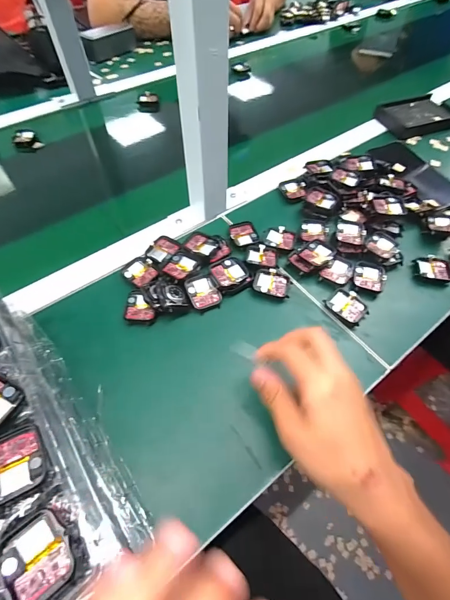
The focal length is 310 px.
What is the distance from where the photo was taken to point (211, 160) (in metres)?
0.381

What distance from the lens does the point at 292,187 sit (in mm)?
490

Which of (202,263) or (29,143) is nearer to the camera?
(202,263)

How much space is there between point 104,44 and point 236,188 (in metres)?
0.599

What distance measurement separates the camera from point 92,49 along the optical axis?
0.746 metres

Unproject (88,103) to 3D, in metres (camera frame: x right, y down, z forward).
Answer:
(-0.288, -0.413, 0.661)

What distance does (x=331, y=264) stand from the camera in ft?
1.322

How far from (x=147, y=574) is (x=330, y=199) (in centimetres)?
44.5

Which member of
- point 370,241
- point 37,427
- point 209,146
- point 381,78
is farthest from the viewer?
point 381,78

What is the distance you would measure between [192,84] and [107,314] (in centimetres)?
25.9

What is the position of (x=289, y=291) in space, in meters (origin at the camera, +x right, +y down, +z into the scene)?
(0.079, -0.010, 0.385)

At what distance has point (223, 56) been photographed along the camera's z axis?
30.6 cm

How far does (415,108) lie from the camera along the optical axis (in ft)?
1.996

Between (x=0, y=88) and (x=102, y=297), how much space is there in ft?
2.397

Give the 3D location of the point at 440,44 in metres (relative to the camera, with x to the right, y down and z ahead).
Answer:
(0.980, -1.165, 1.432)

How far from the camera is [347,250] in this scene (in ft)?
1.357

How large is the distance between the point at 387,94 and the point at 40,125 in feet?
5.371

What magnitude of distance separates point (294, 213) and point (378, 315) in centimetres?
18.4

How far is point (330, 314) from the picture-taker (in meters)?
0.367

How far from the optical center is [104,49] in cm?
75.9

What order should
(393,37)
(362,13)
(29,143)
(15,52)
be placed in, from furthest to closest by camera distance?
(393,37) → (362,13) → (15,52) → (29,143)

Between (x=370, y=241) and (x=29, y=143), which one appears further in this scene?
(x=29, y=143)

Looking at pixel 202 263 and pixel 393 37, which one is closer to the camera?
pixel 202 263
